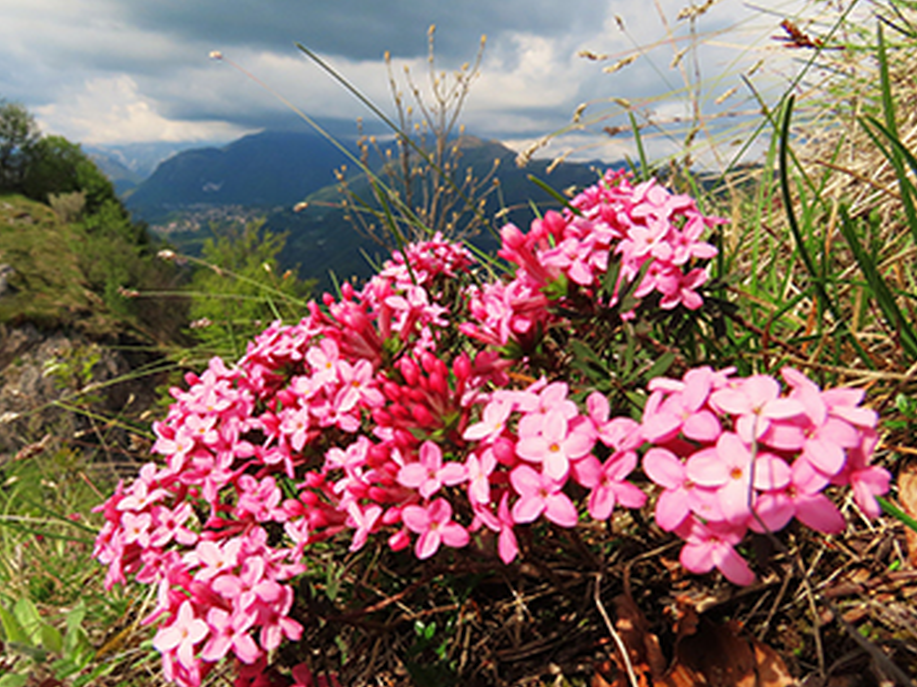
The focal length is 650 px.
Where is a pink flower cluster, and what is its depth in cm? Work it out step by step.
Pixel: (446, 448)
Endpoints: (110, 573), (853, 394)
Size in pixels = √((853 − 110)² + (573 − 394)²) = 764 px
Actual size ≈ 20.9 cm
Distance = focal length × actual size ÷ size in pixels = 650 × 20.9 ÷ 764 = 17.8 cm
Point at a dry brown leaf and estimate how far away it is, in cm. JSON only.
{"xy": [681, 685], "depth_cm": 17.6}
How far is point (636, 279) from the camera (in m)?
0.175
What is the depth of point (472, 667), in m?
0.208
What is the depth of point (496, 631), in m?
0.209
